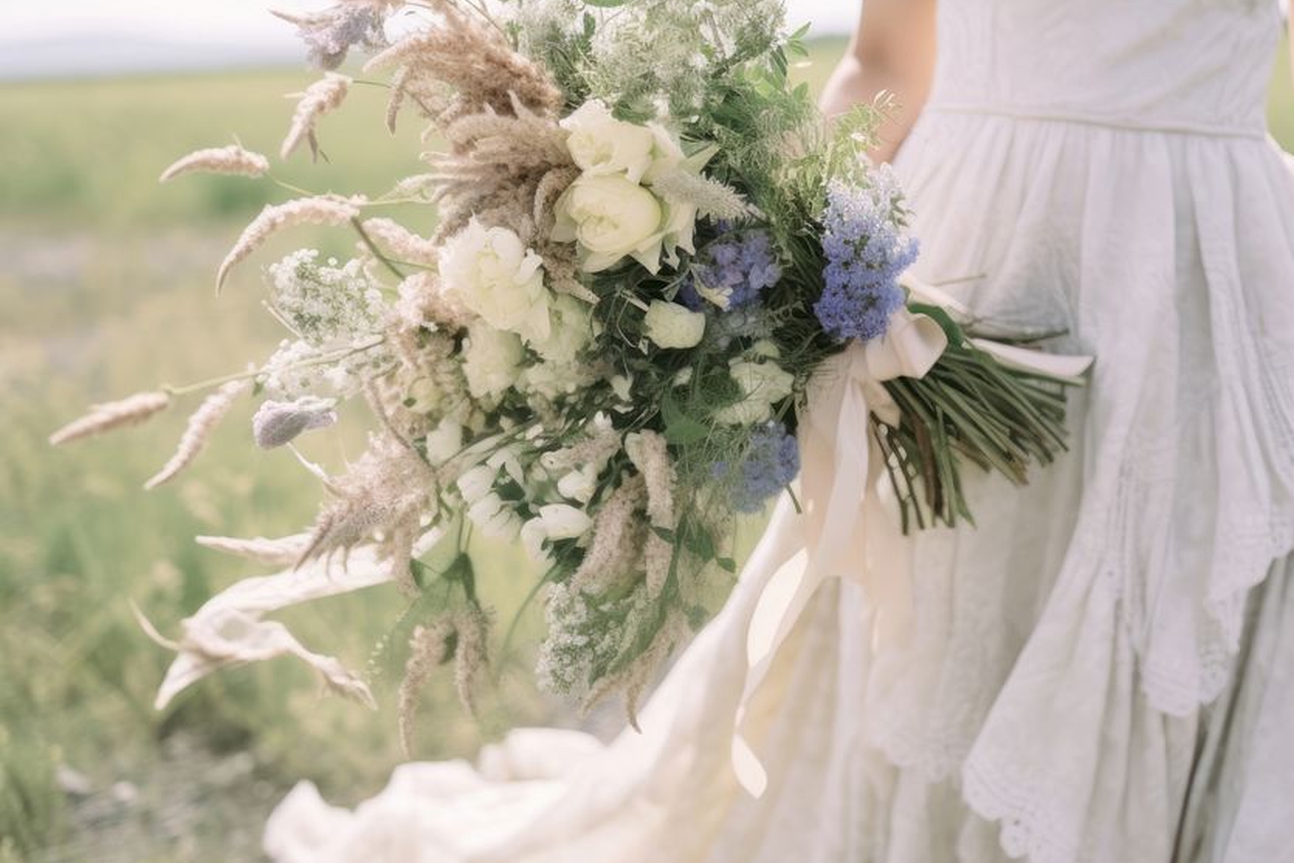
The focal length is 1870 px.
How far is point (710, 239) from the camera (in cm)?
113.9
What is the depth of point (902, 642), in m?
1.370
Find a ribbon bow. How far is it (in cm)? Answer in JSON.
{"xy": [857, 496], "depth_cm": 122.7}
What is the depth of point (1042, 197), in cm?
135.3
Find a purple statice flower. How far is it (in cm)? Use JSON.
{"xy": [863, 259], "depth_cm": 114.8}
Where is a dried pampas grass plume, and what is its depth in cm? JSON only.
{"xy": [285, 222], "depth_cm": 108.3}
